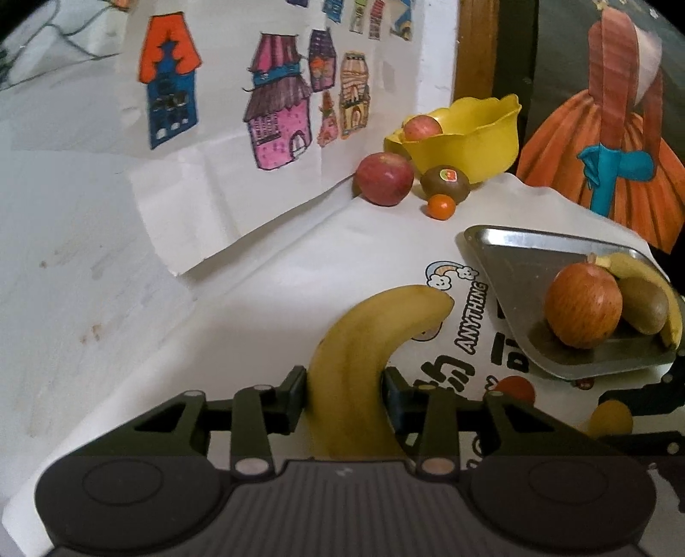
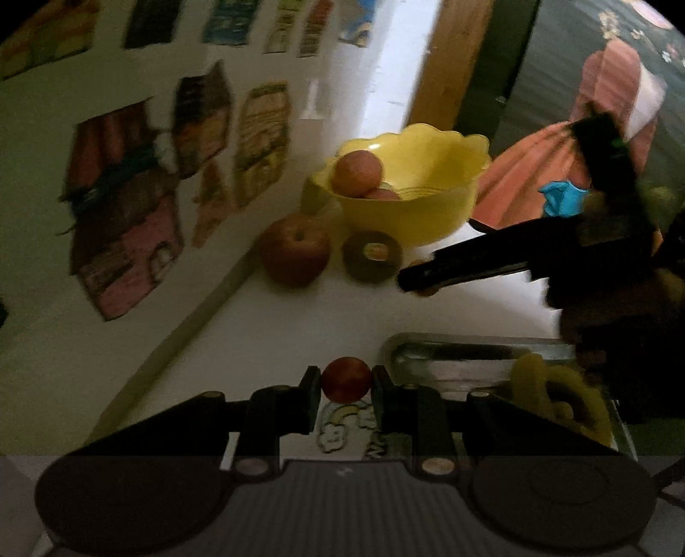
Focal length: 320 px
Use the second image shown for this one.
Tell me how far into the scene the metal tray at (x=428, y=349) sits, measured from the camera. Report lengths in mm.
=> 283
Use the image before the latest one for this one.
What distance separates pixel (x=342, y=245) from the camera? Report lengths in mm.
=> 292
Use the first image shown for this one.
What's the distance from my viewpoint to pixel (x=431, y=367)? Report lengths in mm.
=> 185
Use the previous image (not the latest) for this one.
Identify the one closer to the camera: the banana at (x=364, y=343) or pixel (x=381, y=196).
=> banana at (x=364, y=343)
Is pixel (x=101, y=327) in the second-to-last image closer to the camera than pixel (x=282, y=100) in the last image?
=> yes
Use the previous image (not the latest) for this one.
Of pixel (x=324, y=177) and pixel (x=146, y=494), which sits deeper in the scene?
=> pixel (x=324, y=177)
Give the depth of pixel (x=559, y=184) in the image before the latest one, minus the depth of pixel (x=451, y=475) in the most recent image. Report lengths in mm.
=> 628
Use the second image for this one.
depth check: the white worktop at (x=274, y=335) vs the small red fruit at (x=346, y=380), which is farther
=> white worktop
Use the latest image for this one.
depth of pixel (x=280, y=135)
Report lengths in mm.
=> 254
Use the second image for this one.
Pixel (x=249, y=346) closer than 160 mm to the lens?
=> no
